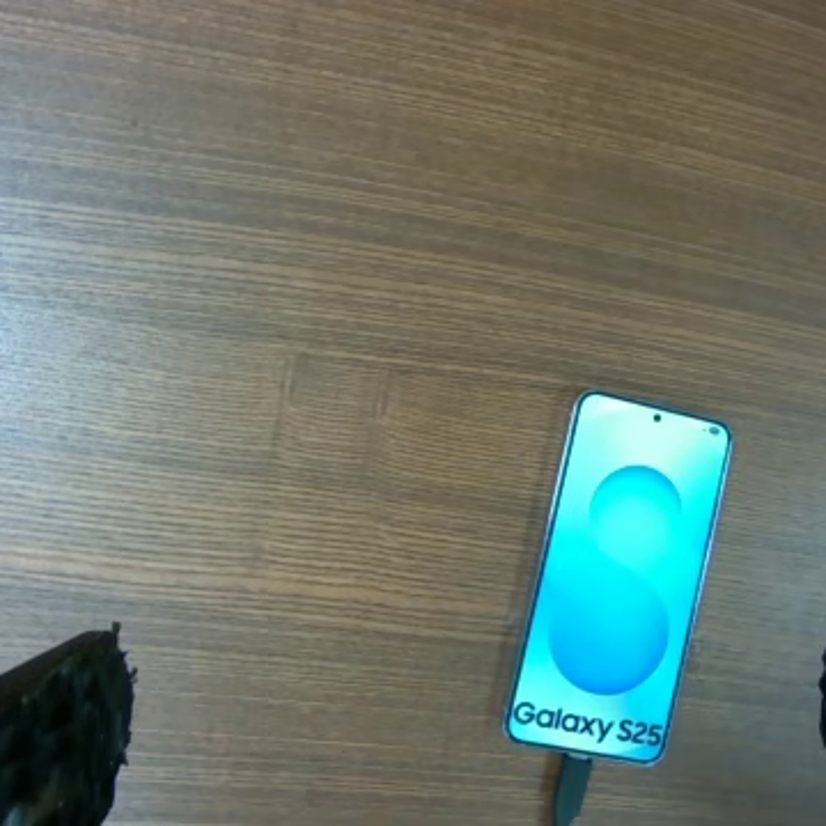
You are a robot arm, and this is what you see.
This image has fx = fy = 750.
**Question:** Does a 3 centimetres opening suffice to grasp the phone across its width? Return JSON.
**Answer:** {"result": false}

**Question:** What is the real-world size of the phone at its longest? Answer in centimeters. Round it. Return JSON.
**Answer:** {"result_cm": 15}

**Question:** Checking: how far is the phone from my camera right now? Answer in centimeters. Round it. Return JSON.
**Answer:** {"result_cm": 31}

